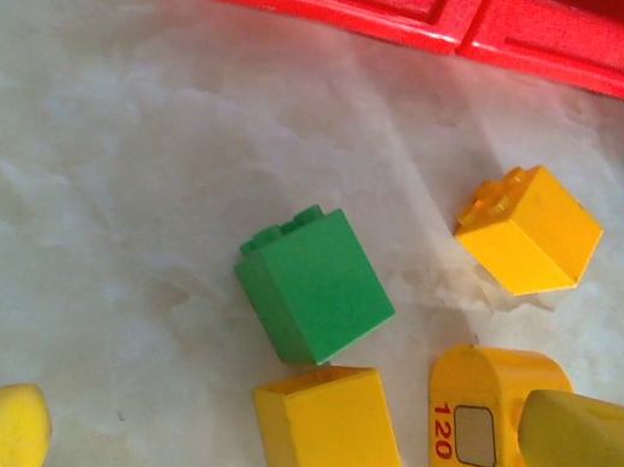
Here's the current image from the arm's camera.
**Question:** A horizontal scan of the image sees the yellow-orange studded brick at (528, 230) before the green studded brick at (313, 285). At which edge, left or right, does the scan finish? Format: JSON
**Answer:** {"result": "left"}

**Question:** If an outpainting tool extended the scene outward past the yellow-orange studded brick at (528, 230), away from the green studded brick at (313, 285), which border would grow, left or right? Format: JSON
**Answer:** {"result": "right"}

